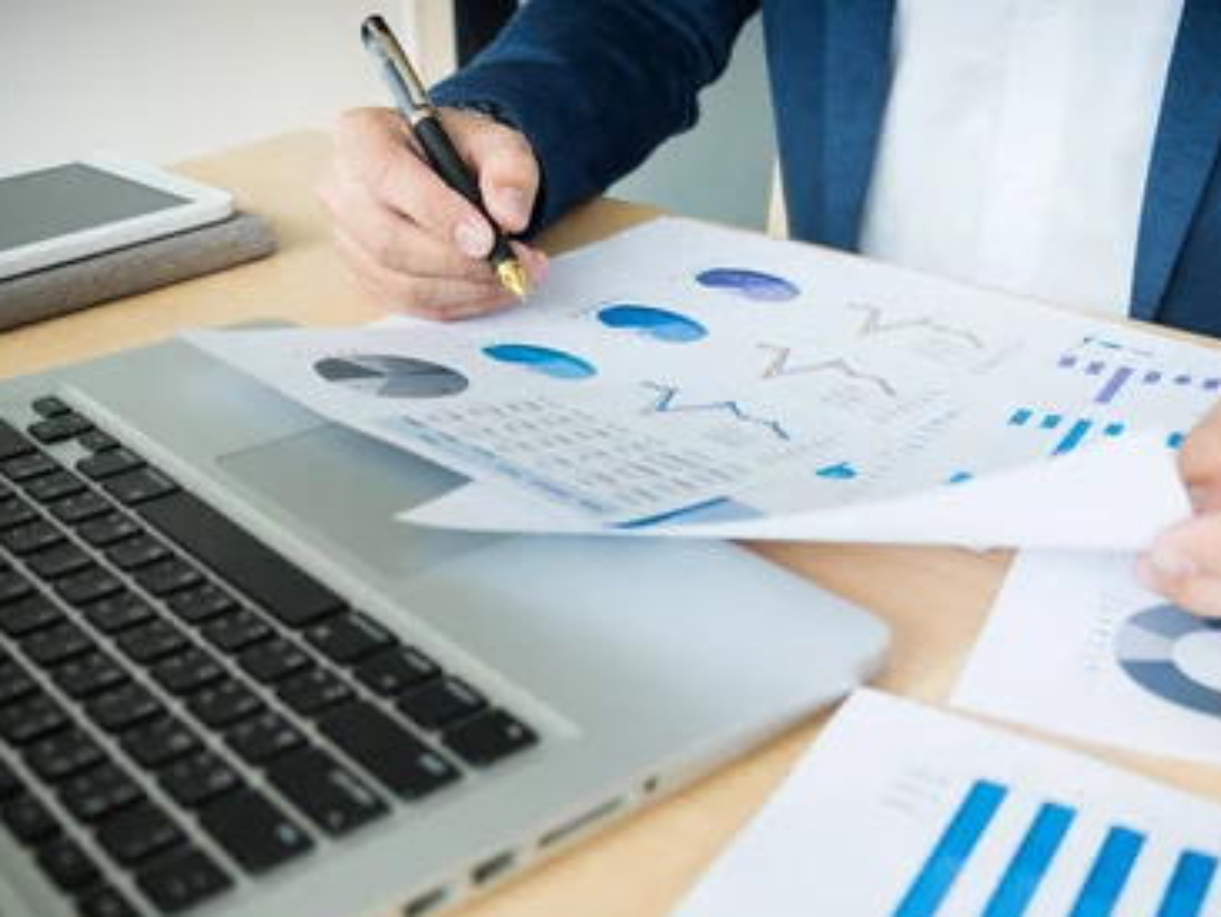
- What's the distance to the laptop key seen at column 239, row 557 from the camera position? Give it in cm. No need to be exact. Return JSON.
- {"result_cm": 47}
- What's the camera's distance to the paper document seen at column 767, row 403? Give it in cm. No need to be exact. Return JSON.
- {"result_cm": 59}
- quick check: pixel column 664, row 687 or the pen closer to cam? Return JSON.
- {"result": "pixel column 664, row 687"}
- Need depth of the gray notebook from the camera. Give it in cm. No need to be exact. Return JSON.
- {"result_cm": 66}
